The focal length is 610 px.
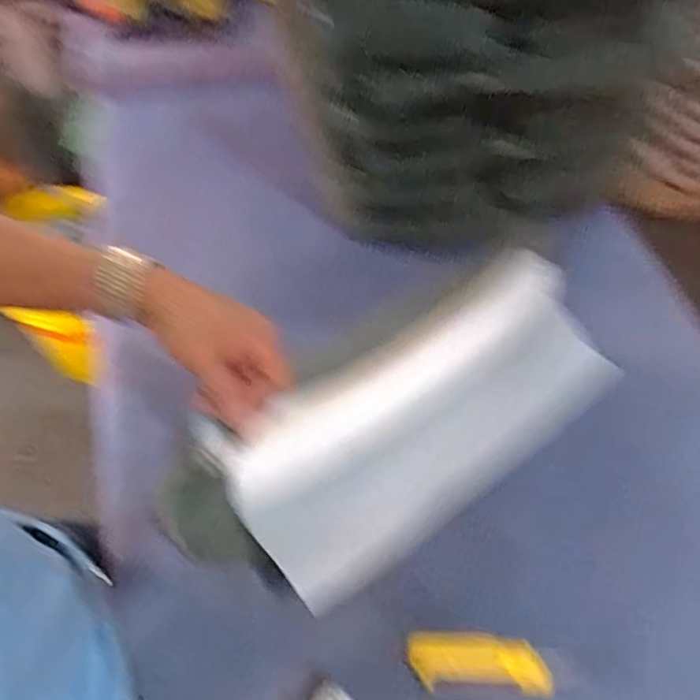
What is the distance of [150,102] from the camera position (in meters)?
1.022

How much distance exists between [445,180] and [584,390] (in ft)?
1.046

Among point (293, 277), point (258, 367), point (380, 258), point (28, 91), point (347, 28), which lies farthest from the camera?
point (28, 91)

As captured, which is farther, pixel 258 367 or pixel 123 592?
pixel 123 592

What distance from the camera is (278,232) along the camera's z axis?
0.982 m

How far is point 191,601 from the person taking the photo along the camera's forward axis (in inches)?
22.87

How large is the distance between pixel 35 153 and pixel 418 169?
2.968 feet

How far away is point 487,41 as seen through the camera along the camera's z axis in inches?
25.24

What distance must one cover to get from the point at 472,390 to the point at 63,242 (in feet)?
1.114

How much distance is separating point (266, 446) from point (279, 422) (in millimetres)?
20

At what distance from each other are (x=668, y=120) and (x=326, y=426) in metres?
1.818

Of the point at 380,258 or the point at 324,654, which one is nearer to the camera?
the point at 324,654

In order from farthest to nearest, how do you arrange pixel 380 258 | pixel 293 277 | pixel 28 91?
pixel 28 91 → pixel 293 277 → pixel 380 258

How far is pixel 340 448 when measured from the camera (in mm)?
482

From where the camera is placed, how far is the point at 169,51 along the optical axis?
3.417 feet

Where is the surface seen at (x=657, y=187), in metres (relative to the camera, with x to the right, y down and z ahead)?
(1.039, -0.549, 2.051)

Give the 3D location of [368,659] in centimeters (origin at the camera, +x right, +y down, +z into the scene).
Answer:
(1.7, 28.9, 56.7)

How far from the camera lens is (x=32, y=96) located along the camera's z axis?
1262mm

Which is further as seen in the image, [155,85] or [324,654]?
[155,85]

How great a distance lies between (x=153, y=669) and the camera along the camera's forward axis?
1.854ft

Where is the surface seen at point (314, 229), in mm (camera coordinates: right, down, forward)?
(-56, -186, 941)

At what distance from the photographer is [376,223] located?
0.851 m

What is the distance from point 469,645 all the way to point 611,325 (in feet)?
1.518
